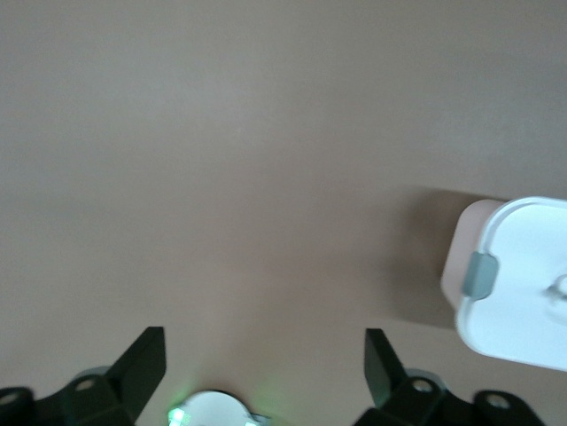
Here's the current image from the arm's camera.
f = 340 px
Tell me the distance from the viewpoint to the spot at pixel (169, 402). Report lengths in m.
0.723 meters.

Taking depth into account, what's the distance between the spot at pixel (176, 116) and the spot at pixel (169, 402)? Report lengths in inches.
23.0 inches.

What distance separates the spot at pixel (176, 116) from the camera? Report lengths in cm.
60.0 centimeters.

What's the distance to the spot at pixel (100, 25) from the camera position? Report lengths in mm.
575 millimeters.

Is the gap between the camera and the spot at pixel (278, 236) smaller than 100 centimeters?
Yes.

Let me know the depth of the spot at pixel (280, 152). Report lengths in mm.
604 millimeters.

